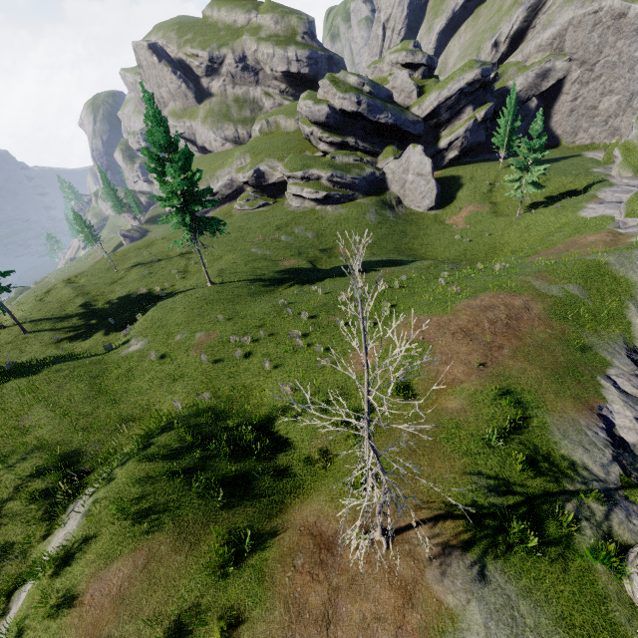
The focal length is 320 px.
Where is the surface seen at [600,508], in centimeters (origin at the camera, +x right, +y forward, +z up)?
(812, 920, -547)

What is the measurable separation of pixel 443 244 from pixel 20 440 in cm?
4165

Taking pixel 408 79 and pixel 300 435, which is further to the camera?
pixel 408 79

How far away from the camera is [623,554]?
8.21 m

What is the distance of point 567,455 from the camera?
35.0 feet

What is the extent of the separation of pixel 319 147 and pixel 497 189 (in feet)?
89.6

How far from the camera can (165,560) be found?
9.41 m

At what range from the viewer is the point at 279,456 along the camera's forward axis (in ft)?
43.7

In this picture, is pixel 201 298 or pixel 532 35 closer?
pixel 201 298

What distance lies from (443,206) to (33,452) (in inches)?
1987

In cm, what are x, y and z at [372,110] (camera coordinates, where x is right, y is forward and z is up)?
(763, 4566, 2989)

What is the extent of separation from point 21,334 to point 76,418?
19.7m

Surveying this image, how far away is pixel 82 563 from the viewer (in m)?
9.51

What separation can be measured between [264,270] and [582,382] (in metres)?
27.2

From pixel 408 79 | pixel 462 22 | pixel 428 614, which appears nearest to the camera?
pixel 428 614

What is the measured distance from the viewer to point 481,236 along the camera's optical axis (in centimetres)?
3894

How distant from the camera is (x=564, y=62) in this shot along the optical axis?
48250 millimetres

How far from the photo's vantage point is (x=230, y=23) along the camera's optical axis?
211ft

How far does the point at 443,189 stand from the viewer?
4872 centimetres

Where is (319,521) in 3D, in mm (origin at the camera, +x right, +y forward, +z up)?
(16, 10000, -6359)

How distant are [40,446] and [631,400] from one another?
26.6 m

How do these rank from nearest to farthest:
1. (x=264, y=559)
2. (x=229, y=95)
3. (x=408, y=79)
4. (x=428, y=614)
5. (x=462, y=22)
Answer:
(x=428, y=614) → (x=264, y=559) → (x=408, y=79) → (x=229, y=95) → (x=462, y=22)

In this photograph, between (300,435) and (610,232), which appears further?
(610,232)
